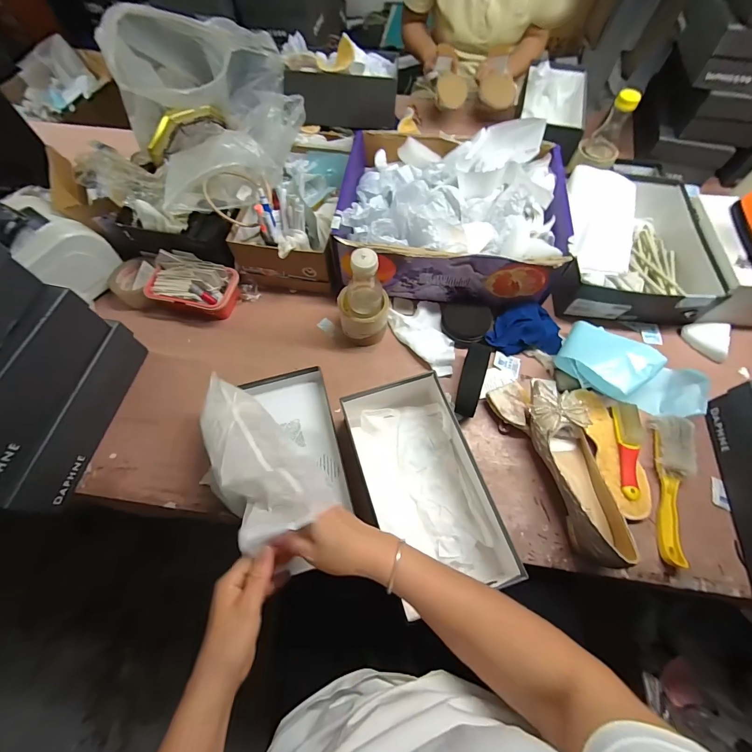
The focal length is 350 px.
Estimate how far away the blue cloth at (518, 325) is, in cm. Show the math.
Edge pixels: (483, 339), (562, 339)
True size across the line of sight: about 14.5 cm
Size in pixels = 562 - 483 = 79 px
Distance from the camera = focal length * true size / size in pixels = 350 * 14.5 / 79 = 64.2 cm
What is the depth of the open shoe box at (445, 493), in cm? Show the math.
Edge pixels: (399, 381), (494, 588)
True size across the line of sight: about 33.3 cm
Size in pixels = sqrt((494 - 399)^2 + (588 - 381)^2) = 228 px
Distance from the camera = focal length * true size / size in pixels = 350 * 33.3 / 228 = 51.1 cm
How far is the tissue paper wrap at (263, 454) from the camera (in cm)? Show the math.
Edge pixels: (213, 375), (296, 530)
True size across the line of sight: about 23.3 cm
Size in pixels = sqrt((296 - 213)^2 + (530 - 375)^2) = 176 px
Distance from the camera = focal length * true size / size in pixels = 350 * 23.3 / 176 = 46.3 cm
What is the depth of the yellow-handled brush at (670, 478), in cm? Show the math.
Edge pixels: (671, 416), (680, 569)
True size across the line of sight: about 23.2 cm
Size in pixels = sqrt((680 - 671)^2 + (569 - 416)^2) = 153 px
Distance from the camera = focal length * true size / size in pixels = 350 * 23.2 / 153 = 53.1 cm
